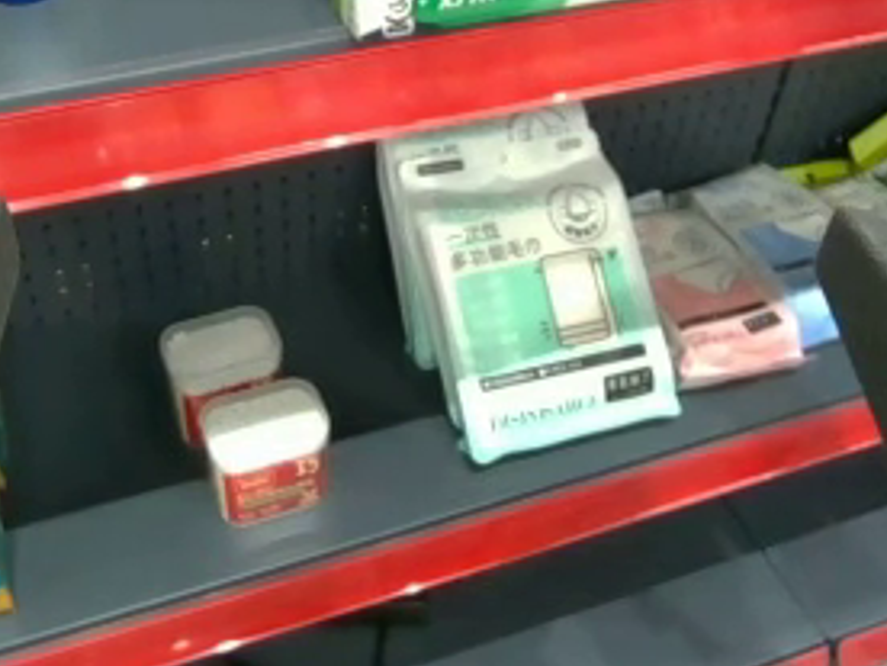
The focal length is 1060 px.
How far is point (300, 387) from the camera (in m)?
0.778
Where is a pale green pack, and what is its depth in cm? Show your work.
Pixel: (557, 374)
Edges: (503, 160), (573, 437)
Size in the image = sqrt((573 - 503)^2 + (437 - 160)^2) = 286 px
Physical size ≈ 22.2 cm
Depth = focal length * physical size / size in the image = 1060 * 22.2 / 286 = 82.3 cm
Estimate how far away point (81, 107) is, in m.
0.440
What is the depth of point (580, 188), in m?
0.844
